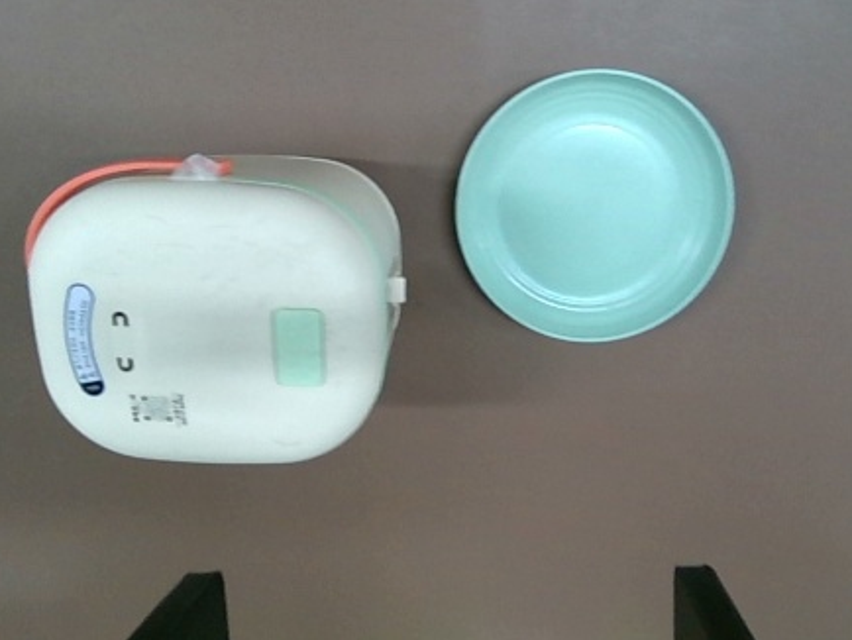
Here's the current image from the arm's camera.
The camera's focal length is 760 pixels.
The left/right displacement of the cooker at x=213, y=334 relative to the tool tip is 146 mm to the left.
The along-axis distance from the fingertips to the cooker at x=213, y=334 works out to 246 mm.
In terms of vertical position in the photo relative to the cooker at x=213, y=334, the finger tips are further down.
